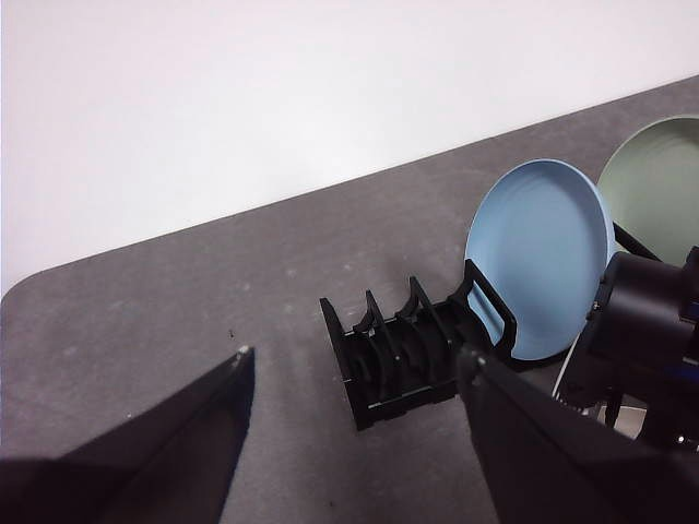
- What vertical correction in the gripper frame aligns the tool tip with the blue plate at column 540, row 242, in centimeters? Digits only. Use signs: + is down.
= 8.8
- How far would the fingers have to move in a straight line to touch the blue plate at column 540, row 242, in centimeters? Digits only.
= 42.7
